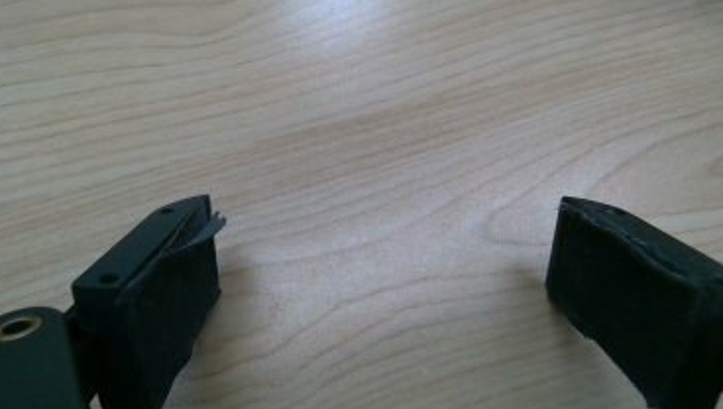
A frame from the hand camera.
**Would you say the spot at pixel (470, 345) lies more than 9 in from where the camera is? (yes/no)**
No

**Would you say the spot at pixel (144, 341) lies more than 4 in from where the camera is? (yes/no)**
No

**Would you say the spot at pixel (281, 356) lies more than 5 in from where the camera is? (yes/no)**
No

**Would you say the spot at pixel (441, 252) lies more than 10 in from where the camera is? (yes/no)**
No

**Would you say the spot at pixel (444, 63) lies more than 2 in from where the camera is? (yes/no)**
Yes

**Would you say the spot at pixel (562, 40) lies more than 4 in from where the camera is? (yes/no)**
Yes

